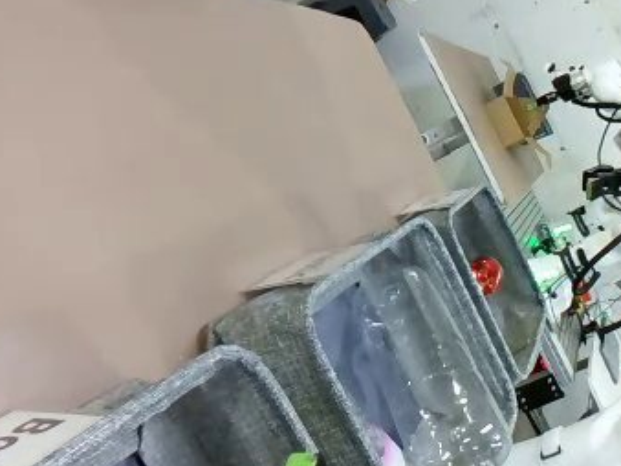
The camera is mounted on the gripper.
Taking 95 cm as the threshold, is pixel (555, 353) beyond it from the camera?
Yes.

Find the real distance, not the image one, between pixel (244, 101) and pixel (502, 22). (Unit: cm)
The Euclidean distance from pixel (244, 101) to pixel (502, 22) measures 341 cm.

How far back from the lens is pixel (244, 101) (cm)?
From the viewpoint of this photo, pixel (244, 101) is 63 cm away.

delta depth pixel (484, 92) vs pixel (87, 191) (cm)?
Pixel (484, 92) is more remote from the camera than pixel (87, 191) by 199 cm.

Which one is more in the foreground, pixel (502, 22) or pixel (87, 90)?
Of pixel (502, 22) and pixel (87, 90), nearest the camera position is pixel (87, 90).

Please tell me the depth of pixel (605, 50) as seen from the camera. (Unit: cm)
The distance from the camera to pixel (605, 50) is 333 cm.

